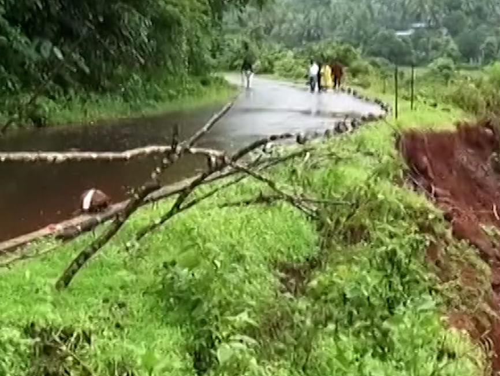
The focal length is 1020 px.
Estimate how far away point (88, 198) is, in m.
8.633
